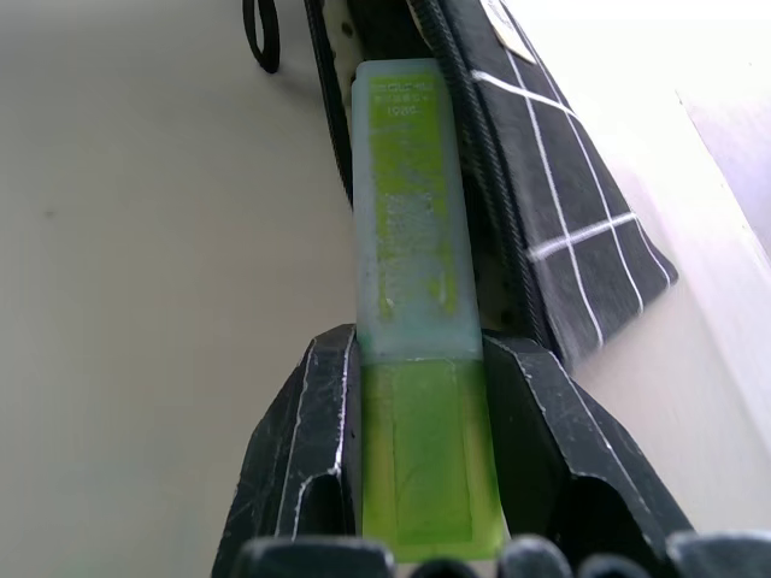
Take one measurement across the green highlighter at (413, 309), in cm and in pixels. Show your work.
True span ≈ 2.3 cm
Edge pixels: (358, 312), (476, 307)
Span in the image = sqrt((476 - 358)^2 + (312 - 307)^2) = 118 px
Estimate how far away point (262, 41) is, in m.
0.17
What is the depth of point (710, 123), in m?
0.26
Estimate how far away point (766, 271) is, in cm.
22.3
